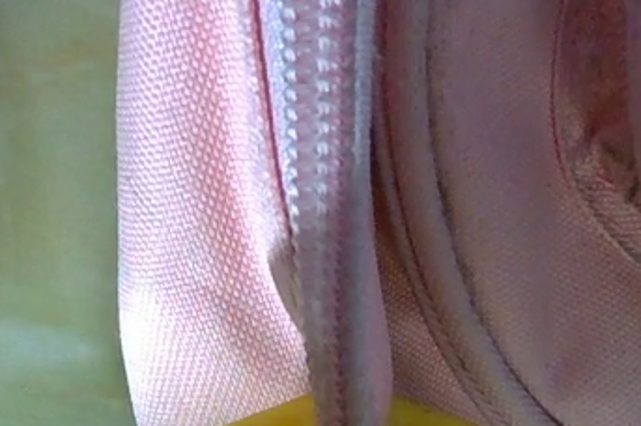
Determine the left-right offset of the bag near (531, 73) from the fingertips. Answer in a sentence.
The side offset from the fingertips to the bag works out to 2.5 centimeters to the right.
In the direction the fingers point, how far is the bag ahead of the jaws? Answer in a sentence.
Measured along the approach axis, the fingertips are short of the bag by 2.9 centimeters.
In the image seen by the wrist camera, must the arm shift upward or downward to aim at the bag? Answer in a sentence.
For the fingers to point right at the bag, the wrist-cam view says move up.
